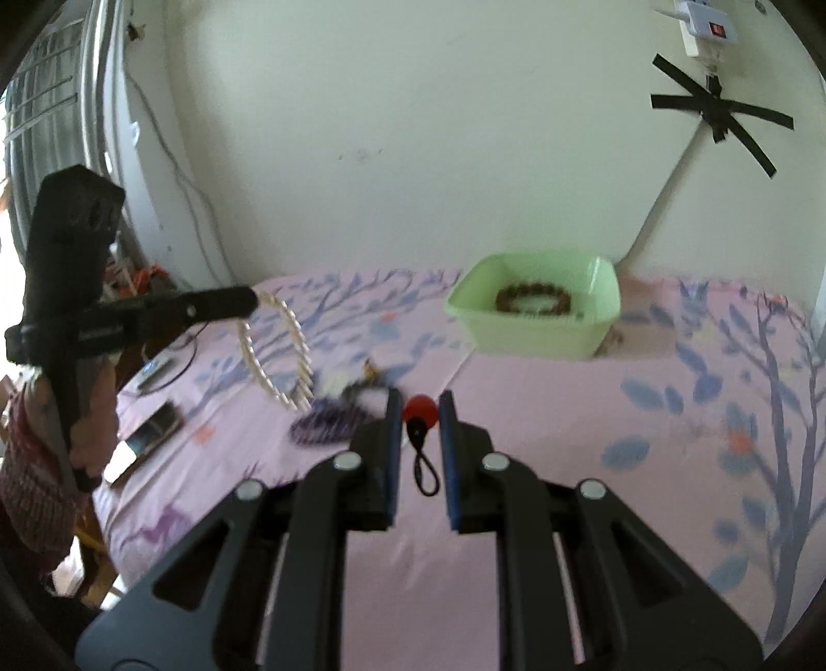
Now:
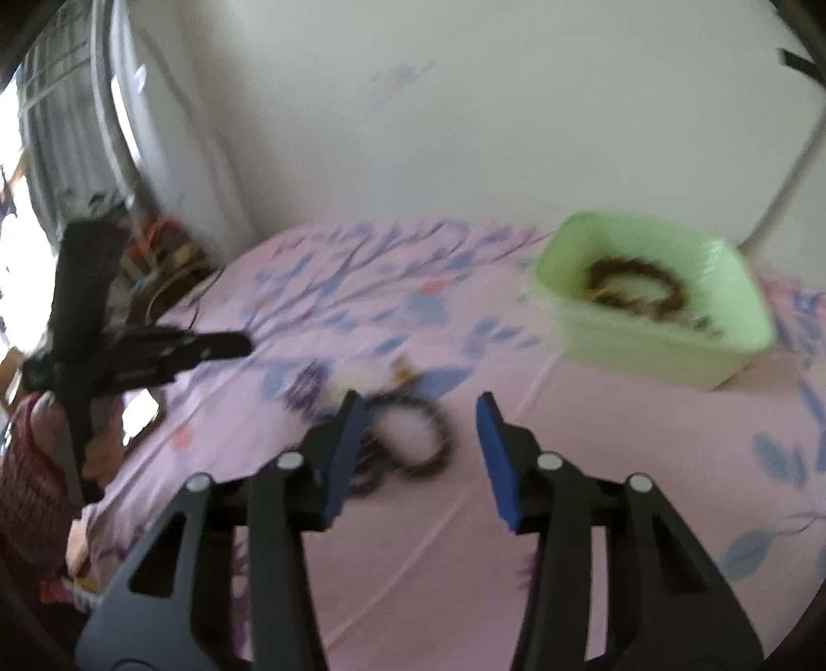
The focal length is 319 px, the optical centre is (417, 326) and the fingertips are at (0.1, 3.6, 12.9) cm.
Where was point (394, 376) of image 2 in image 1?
[365, 371]
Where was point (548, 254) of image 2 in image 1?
[464, 284]
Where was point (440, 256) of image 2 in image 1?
[393, 296]
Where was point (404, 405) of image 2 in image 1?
[372, 388]
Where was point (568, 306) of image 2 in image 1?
[480, 318]
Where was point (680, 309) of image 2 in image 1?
[565, 311]
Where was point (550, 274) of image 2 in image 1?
[466, 298]
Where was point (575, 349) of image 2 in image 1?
[484, 344]
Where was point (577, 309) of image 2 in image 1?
[487, 319]
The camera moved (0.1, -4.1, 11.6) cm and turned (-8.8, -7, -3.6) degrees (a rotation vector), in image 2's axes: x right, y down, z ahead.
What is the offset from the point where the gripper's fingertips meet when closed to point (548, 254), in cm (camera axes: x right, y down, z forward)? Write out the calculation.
In image 1: (464, 284)
Lens distortion: too large to triangulate
Depth ≈ 21.5 cm
Right of the camera ≈ 9.6 cm
Down from the camera ≈ -5.3 cm
Offset = (right, down, depth) - fingertips = (9.6, -5.3, 21.5) - (0.1, 3.6, 12.9) = (9.5, -8.9, 8.6) cm
Between the fingers? no
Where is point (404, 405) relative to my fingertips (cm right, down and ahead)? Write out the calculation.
In image 1: (372, 388)
Lens distortion: small
Corrected for the turn = (372, 388) rotated by (8.8, 7, 3.6) degrees = (410, 336)
Shift in y = 336 - 405 = -69 px
Pixels from centre = 336 - 326 = 10 px
Depth = (focal length * move down - pixels from centre * move ahead) / shift = (319 * (-4.1) - 10 * 11.6) / (-69) = (-1307.9 - 116) / (-69) = -1423.9 / (-69) = 20.6 cm
Right of the camera = (x - centre x) * depth / focal length = (404 - 417) * 20.6 / 319 = -0.8 cm
Down from the camera = (y - centre y) * depth / focal length = (405 - 326) * 20.6 / 319 = 5.1 cm
Offset = (right, down, depth) - fingertips = (-0.8, 5.1, 20.6) - (0.1, 3.6, 12.9) = (-0.9, 1.5, 7.7) cm
Between the fingers? no
